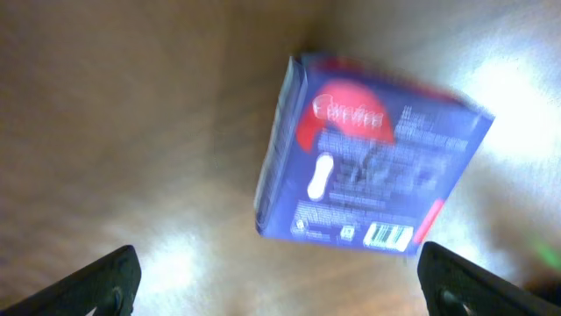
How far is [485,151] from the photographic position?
0.793ft

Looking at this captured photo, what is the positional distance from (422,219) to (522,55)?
0.473 feet

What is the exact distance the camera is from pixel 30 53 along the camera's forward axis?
0.19 m

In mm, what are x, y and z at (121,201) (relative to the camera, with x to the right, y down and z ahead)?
(-138, 37, 244)

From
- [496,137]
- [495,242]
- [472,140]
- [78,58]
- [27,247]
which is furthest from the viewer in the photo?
[495,242]

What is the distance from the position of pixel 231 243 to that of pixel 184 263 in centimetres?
5.4

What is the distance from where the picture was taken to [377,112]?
0.16 meters

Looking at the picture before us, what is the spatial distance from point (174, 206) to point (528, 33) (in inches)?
11.95

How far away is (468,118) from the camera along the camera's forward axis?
16.5 centimetres

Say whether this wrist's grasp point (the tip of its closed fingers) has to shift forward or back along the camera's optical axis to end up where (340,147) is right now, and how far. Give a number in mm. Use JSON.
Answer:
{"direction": "forward", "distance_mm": 72}

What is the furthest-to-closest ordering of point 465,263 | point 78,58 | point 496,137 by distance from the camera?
point 496,137 → point 78,58 → point 465,263

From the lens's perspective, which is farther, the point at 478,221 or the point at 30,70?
the point at 478,221

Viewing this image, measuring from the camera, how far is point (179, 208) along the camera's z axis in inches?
9.85

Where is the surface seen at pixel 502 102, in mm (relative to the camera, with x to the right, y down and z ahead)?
(175, -45, 223)

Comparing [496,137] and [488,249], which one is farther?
[488,249]

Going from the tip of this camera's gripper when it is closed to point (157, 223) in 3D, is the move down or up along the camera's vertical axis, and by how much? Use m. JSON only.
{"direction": "down", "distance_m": 0.025}

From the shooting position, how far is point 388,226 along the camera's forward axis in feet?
0.63

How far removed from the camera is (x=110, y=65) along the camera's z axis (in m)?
0.20

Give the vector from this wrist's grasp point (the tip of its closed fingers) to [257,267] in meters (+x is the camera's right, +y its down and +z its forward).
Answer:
(-0.023, 0.075, 0.190)

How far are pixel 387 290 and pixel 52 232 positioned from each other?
340mm

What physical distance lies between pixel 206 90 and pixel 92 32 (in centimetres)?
8.1

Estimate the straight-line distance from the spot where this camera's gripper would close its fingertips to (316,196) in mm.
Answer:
89

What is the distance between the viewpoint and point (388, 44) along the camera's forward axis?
7.84 inches

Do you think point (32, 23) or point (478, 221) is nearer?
point (32, 23)

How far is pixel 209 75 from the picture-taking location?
20.2cm

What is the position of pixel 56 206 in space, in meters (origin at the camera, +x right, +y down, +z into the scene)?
(-0.193, 0.041, 0.242)

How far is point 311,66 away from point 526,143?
0.707ft
